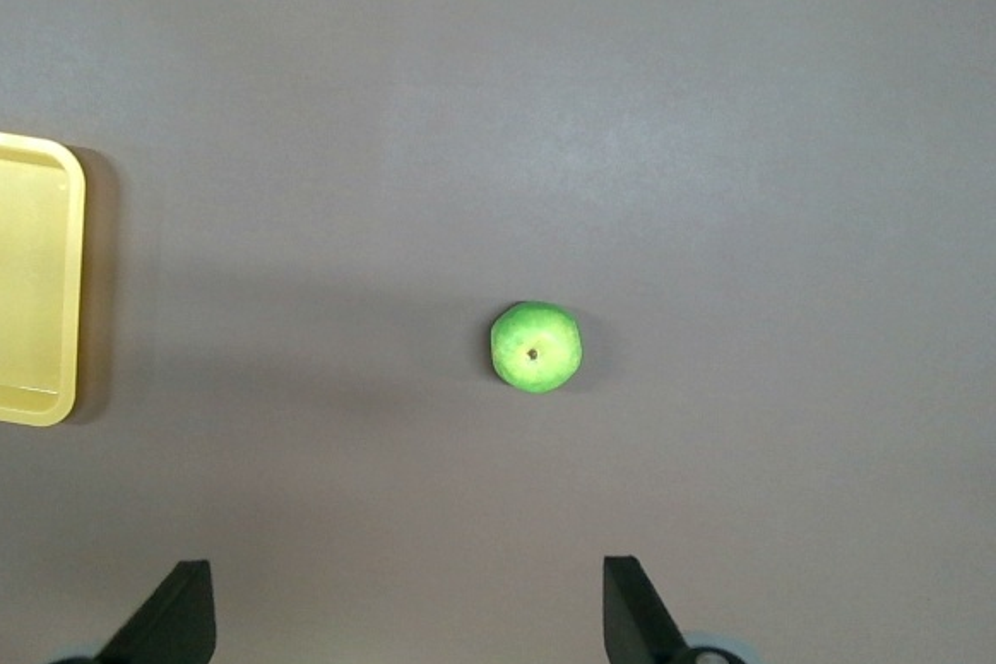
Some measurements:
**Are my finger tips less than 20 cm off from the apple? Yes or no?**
No

